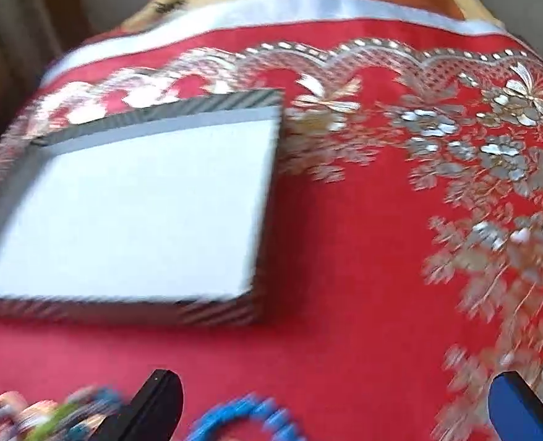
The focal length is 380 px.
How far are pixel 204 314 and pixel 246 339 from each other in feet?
0.10

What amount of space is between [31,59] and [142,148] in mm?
600

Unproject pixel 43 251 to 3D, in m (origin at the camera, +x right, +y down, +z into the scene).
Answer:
(-0.216, 0.022, 0.314)

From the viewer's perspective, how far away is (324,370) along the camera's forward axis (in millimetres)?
201

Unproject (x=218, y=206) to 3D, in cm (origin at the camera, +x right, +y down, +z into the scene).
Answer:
(-4.2, -1.1, 30.1)

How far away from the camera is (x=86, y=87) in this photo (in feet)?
1.60

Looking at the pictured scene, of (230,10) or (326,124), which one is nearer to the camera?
(326,124)

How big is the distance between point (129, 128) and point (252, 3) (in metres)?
0.23

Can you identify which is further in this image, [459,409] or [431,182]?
[431,182]

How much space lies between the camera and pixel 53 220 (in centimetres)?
34.0

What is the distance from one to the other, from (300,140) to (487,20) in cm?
36.1

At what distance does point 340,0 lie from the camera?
0.43 meters

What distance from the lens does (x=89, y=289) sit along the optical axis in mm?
271

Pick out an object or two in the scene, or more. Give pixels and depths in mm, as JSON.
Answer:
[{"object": "tray", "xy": [130, 211], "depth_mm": 320}]

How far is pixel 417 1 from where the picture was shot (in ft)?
1.41

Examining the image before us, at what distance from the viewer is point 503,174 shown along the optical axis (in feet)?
0.91

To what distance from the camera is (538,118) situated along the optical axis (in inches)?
12.46

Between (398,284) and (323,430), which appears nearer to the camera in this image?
(323,430)
